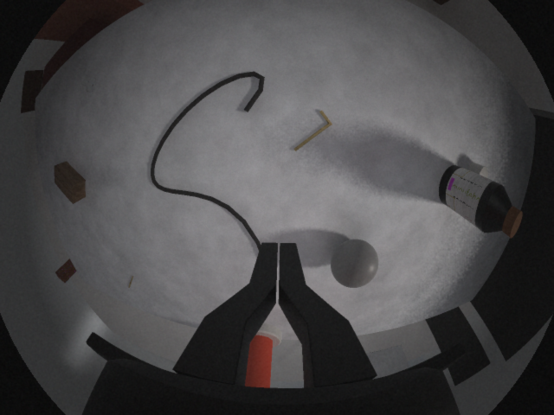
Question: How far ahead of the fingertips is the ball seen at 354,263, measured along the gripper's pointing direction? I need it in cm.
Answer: 5.9

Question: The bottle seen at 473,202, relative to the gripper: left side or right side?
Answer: right

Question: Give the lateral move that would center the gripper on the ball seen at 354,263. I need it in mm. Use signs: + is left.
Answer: -75

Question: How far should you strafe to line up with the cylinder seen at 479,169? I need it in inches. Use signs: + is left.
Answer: -10.9

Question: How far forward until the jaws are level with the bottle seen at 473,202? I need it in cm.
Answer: 3.7

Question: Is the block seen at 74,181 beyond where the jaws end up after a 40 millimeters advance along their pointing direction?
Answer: yes

